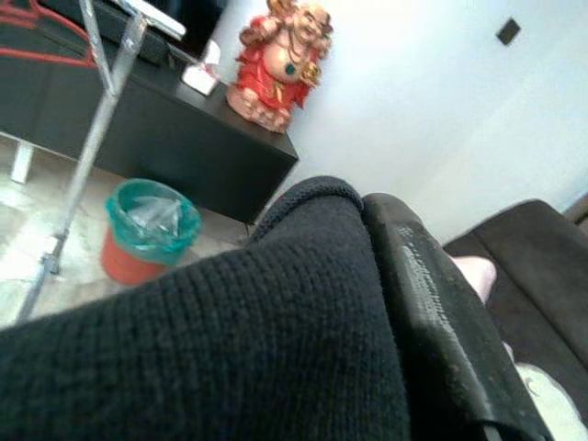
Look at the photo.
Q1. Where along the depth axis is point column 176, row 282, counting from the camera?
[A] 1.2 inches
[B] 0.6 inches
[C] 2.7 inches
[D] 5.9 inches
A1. [C]

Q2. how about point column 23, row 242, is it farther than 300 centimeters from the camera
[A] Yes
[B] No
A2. [B]

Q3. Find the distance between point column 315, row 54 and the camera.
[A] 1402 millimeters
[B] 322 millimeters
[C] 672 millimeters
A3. [A]

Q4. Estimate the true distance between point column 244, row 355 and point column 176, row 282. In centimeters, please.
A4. 1.8 centimeters

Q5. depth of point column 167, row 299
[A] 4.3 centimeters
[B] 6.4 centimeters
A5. [B]

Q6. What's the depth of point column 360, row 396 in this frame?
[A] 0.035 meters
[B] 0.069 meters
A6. [B]

